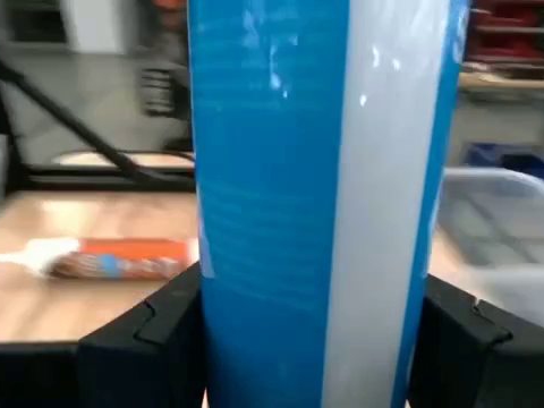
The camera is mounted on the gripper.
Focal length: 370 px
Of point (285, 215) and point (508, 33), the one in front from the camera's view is point (285, 215).
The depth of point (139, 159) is 30 in.
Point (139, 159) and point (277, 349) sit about 30 in from each other.
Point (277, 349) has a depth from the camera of 3 in.
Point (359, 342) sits 3 in from the camera.
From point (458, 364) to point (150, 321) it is 2 in.
